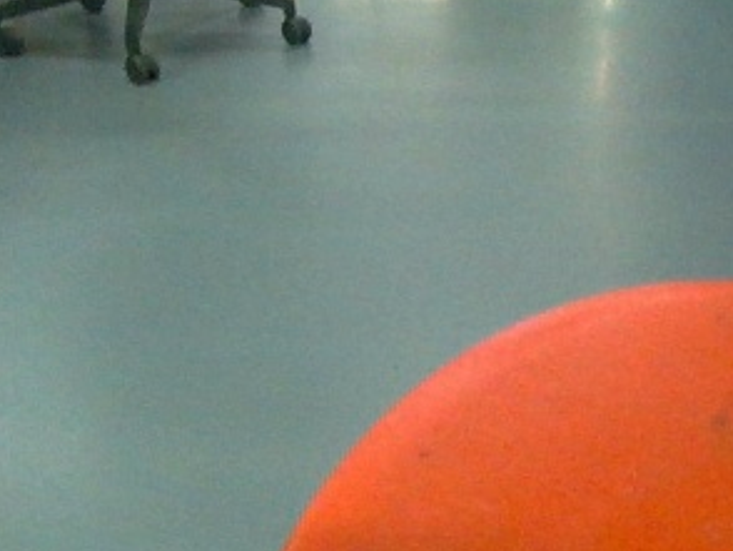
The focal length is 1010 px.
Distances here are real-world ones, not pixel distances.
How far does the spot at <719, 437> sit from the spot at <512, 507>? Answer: 0.018 metres
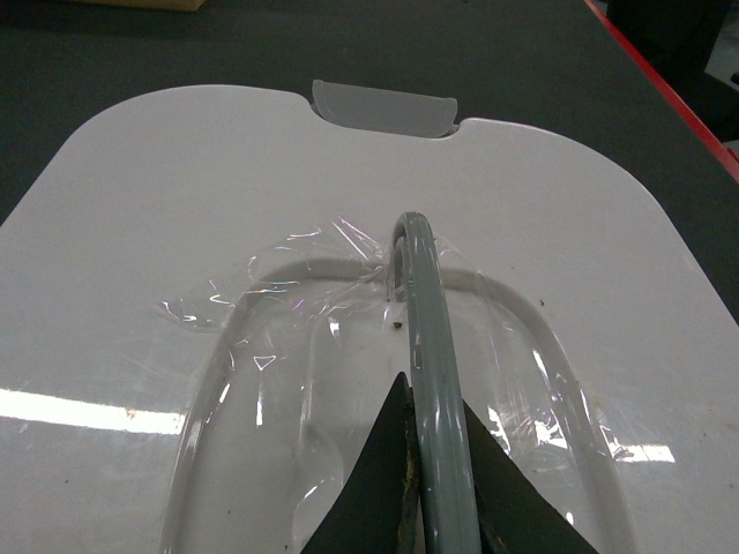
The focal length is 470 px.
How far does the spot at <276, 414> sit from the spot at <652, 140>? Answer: 0.671 metres
